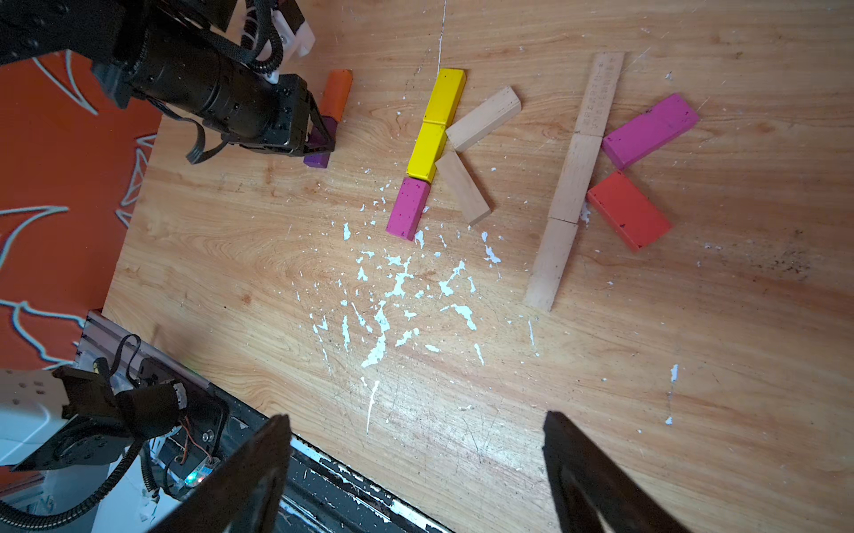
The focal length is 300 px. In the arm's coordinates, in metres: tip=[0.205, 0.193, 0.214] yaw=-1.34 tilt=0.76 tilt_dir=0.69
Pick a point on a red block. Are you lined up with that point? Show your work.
Red block: pixel (621, 202)
Spot straight below the gripper: (504, 364)
Gap right in the picture ≈ 0.103 m
Gap up in the picture ≈ 0.127 m
Picture right, in the arm's axes = (cos(yaw), sin(yaw)) = (cos(-1.34), sin(-1.34)) = (0.229, -0.973)
Picture up, in the arm's axes = (-sin(yaw), cos(yaw)) = (0.973, 0.229)
Move = gap right × picture right + gap up × picture up = 0.103 × (0.229, -0.973) + 0.127 × (0.973, 0.229) = (0.147, -0.071) m
Target = tip + move = (0.205, 0.193) + (0.147, -0.071) = (0.352, 0.122) m
Length of the move = √(0.147² + (-0.071)²) = 0.163 m
Lined up (within 0.02 m)? 0.163 ≥ 0.02, so no
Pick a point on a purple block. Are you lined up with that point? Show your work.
Purple block: pixel (654, 128)
Spot straight below the gripper: (504, 364)
Gap right in the picture ≈ 0.132 m
Gap up in the picture ≈ 0.184 m
Picture right, in the arm's axes = (cos(yaw), sin(yaw)) = (cos(-1.34), sin(-1.34)) = (0.229, -0.973)
Picture up, in the arm's axes = (-sin(yaw), cos(yaw)) = (0.973, 0.229)
Move = gap right × picture right + gap up × picture up = 0.132 × (0.229, -0.973) + 0.184 × (0.973, 0.229) = (0.209, -0.086) m
Target = tip + move = (0.205, 0.193) + (0.209, -0.086) = (0.414, 0.107) m
Length of the move = √(0.209² + (-0.086)²) = 0.226 m
Lined up (within 0.02 m)? 0.226 ≥ 0.02, so no
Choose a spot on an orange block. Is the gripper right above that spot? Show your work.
Orange block: pixel (339, 82)
Spot straight below the gripper: (504, 364)
Gap right in the picture ≈ -0.191 m
Gap up in the picture ≈ 0.323 m
Picture right, in the arm's axes = (cos(yaw), sin(yaw)) = (cos(-1.34), sin(-1.34)) = (0.229, -0.973)
Picture up, in the arm's axes = (-sin(yaw), cos(yaw)) = (0.973, 0.229)
Move = gap right × picture right + gap up × picture up = -0.191 × (0.229, -0.973) + 0.323 × (0.973, 0.229) = (0.271, 0.260) m
Target = tip + move = (0.205, 0.193) + (0.271, 0.260) = (0.476, 0.453) m
Length of the move = √(0.271² + 0.260²) = 0.376 m
Lined up (within 0.02 m)? 0.376 ≥ 0.02, so no
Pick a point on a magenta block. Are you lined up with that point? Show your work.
Magenta block: pixel (413, 191)
Spot straight below the gripper: (504, 364)
Gap right in the picture ≈ -0.085 m
Gap up in the picture ≈ 0.165 m
Picture right, in the arm's axes = (cos(yaw), sin(yaw)) = (cos(-1.34), sin(-1.34)) = (0.229, -0.973)
Picture up, in the arm's axes = (-sin(yaw), cos(yaw)) = (0.973, 0.229)
Move = gap right × picture right + gap up × picture up = -0.085 × (0.229, -0.973) + 0.165 × (0.973, 0.229) = (0.141, 0.120) m
Target = tip + move = (0.205, 0.193) + (0.141, 0.120) = (0.346, 0.313) m
Length of the move = √(0.141² + 0.120²) = 0.185 m
Lined up (within 0.02 m)? 0.185 ≥ 0.02, so no
